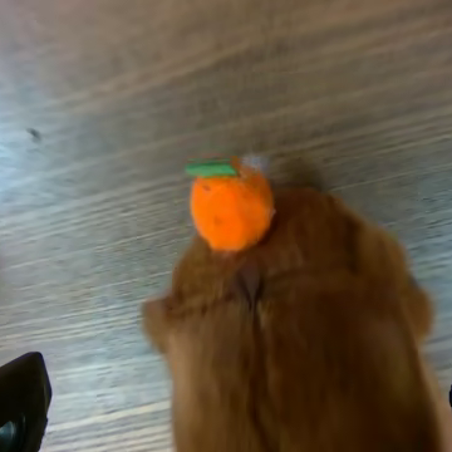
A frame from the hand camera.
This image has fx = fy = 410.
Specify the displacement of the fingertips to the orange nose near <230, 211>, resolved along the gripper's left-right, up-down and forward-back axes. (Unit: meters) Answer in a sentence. The move that takes the tool tip to the orange nose near <230, 211>, in its own frame, is 0.01 meters to the left, 0.03 meters up and 0.02 meters forward.
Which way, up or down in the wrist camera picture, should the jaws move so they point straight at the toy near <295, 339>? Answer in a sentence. In image space, the end effector points at the toy near <295, 339> after moving up.
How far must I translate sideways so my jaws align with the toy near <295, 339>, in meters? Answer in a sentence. With respect to the gripper tips, the lateral displacement of the toy near <295, 339> is 0.01 meters to the right.
